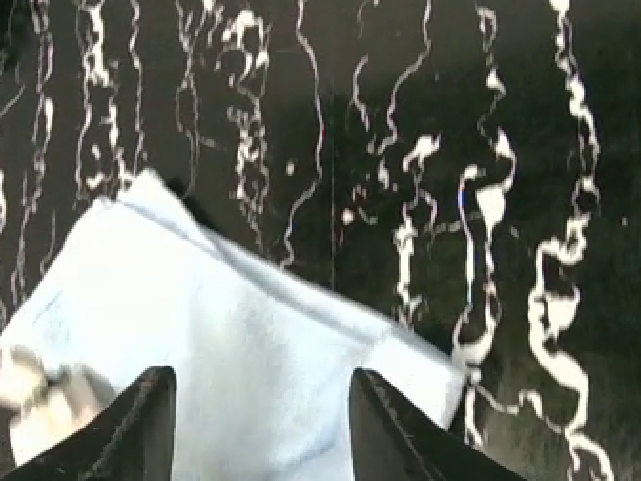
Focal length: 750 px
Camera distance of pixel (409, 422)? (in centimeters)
11.1 centimeters or so.
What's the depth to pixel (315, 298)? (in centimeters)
Approximately 41.4 centimeters.
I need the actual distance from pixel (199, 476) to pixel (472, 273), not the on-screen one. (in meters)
0.190 meters or so.
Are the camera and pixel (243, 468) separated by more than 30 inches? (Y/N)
N
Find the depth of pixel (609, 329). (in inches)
13.5 inches from the camera.
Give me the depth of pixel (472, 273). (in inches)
Depth: 14.8 inches.
